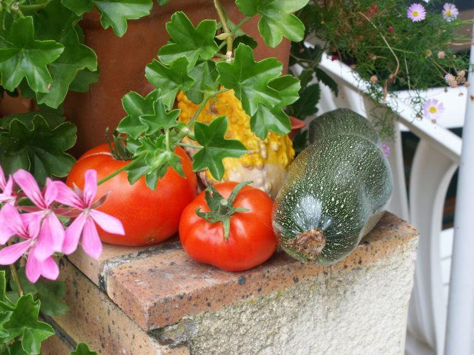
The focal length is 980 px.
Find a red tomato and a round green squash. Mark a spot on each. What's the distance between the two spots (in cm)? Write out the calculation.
Red tomato: at (138, 197), depth ≈ 74.6 cm
Round green squash: at (333, 189), depth ≈ 71.7 cm
Gap in the image plane ≈ 14.7 cm
Depth gap = 74.6 − 71.7 = 2.9 cm
Straight-line distance = √(gap in the image plane² + depth gap²) = √(14.7² + 2.9²) = 15.0 cm
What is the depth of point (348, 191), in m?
0.722
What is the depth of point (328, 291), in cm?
79.7
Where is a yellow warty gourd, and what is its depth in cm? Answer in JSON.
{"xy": [259, 152], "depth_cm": 79.4}
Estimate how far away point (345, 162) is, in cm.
74.9
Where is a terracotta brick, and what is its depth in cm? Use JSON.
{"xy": [219, 288], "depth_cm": 72.9}
